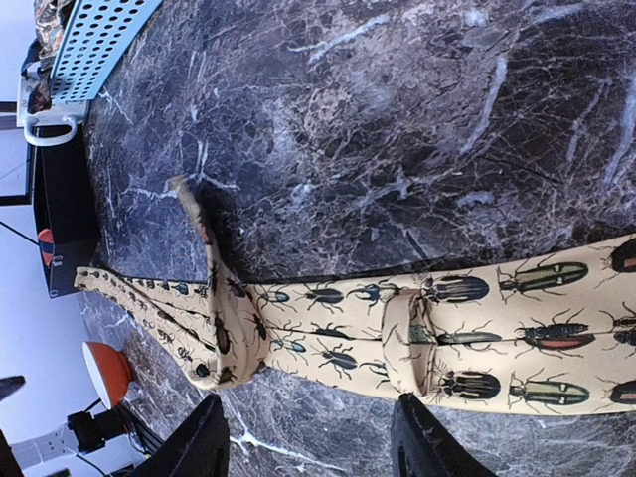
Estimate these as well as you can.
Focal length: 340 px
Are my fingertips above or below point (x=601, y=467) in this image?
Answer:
Above.
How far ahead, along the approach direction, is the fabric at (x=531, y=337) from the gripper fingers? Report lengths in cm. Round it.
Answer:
2 cm.
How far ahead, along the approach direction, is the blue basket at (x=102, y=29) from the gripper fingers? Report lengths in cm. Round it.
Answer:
26 cm.
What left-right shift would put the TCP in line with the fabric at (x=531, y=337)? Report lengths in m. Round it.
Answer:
Right: 0.08 m.
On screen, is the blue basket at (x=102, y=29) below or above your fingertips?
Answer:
Above.
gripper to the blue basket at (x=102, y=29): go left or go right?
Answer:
Left.
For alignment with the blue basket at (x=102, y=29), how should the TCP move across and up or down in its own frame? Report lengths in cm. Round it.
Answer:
Left: 21 cm; up: 17 cm.
